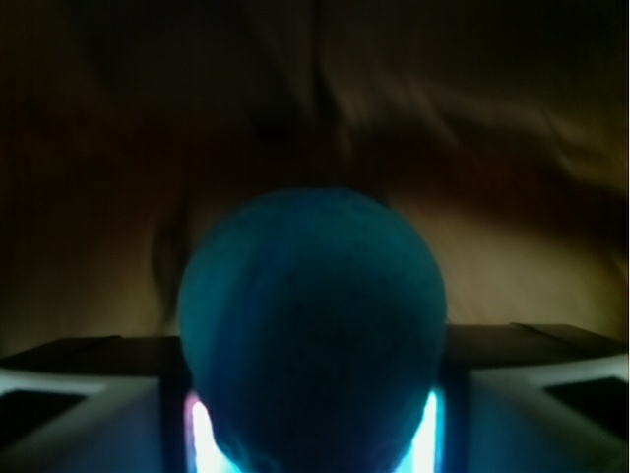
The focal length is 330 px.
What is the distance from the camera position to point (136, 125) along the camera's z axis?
0.088 m

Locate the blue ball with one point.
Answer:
[312,326]
